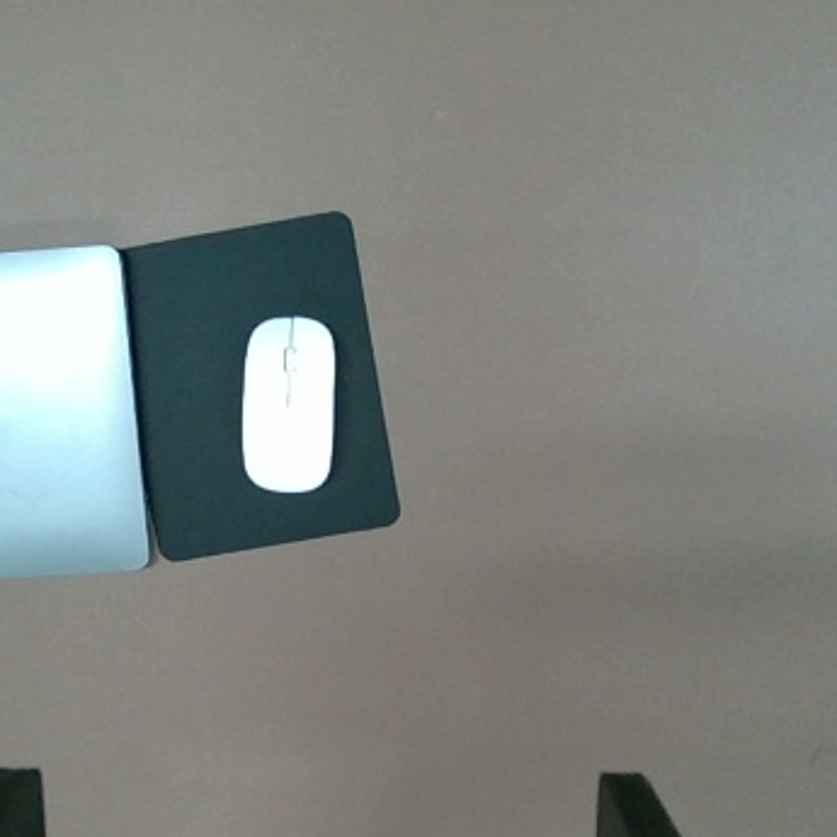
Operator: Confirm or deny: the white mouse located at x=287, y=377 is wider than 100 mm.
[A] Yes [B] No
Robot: [B] No
